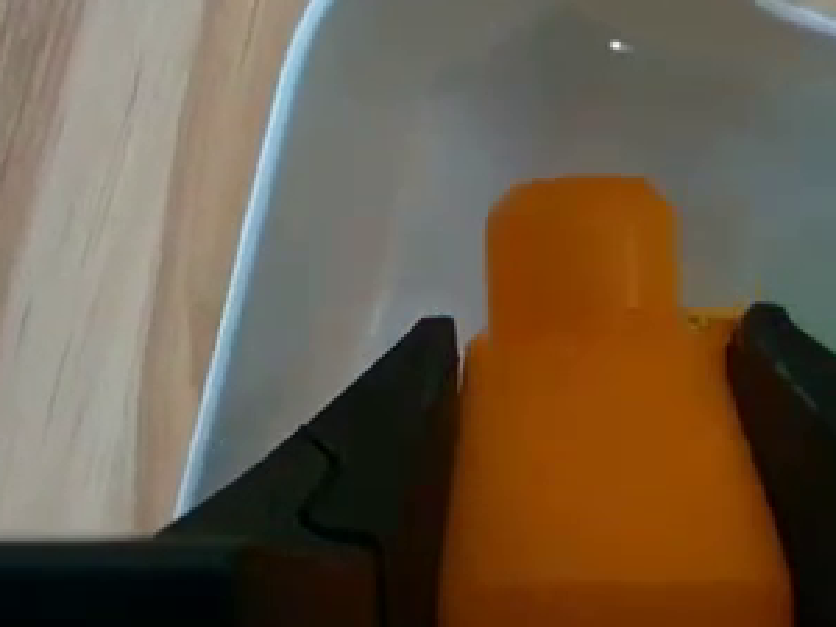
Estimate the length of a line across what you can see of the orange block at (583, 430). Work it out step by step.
Physical span: about 2.7 cm
Edge pixels: (461, 430), (739, 430)
Span in pixels = 739 - 461 = 278 px
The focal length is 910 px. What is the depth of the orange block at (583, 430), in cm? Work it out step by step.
Depth = focal length * physical span / span in pixels = 910 * 2.7 / 278 = 8.8 cm
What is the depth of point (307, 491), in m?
0.06
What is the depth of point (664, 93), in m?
0.15
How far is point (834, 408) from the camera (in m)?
0.08
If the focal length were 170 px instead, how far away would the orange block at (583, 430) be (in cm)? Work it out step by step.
Depth = focal length * physical span / span in pixels = 170 * 2.7 / 278 = 1.7 cm
